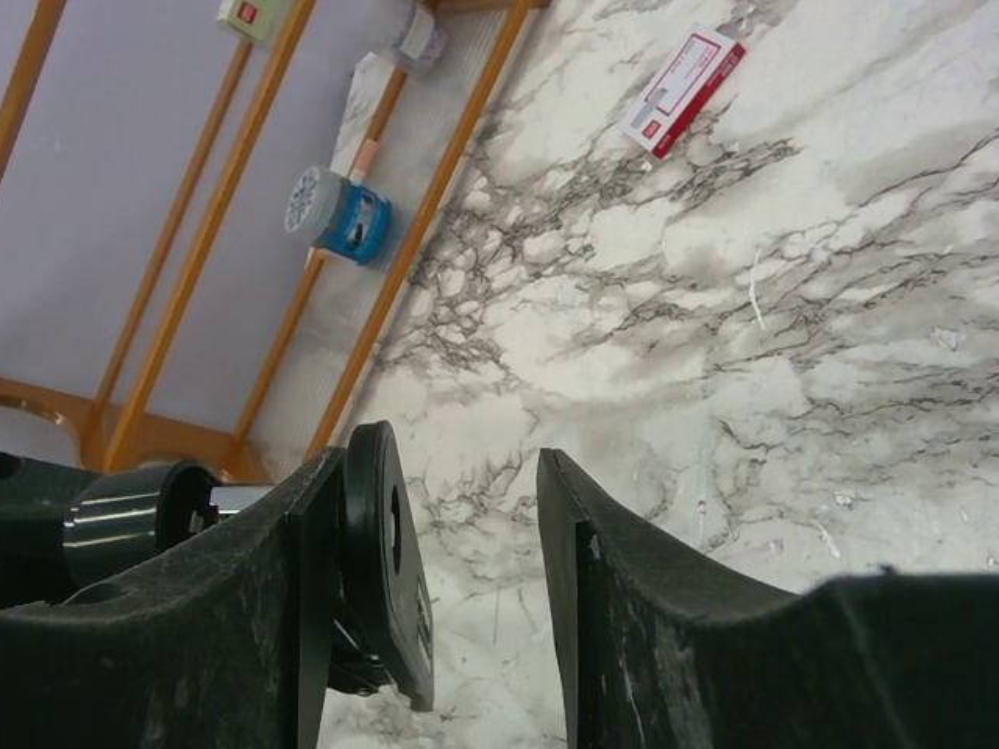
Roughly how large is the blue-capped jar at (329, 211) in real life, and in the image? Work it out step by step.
Actual span ~ 8.6 cm
Opposite edges: (292, 195), (386, 238)
Span in pixels = sqrt((386 - 292)**2 + (238 - 195)**2) = 103 px
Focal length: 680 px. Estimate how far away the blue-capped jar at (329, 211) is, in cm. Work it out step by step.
Distance = focal length * actual span / span in pixels = 680 * 8.6 / 103 = 56.8 cm
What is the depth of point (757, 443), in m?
0.290
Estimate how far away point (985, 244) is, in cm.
24.4
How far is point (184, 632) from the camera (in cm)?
6.2
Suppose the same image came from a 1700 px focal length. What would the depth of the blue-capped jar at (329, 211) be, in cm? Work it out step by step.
Distance = focal length * actual span / span in pixels = 1700 * 8.6 / 103 = 141.9 cm
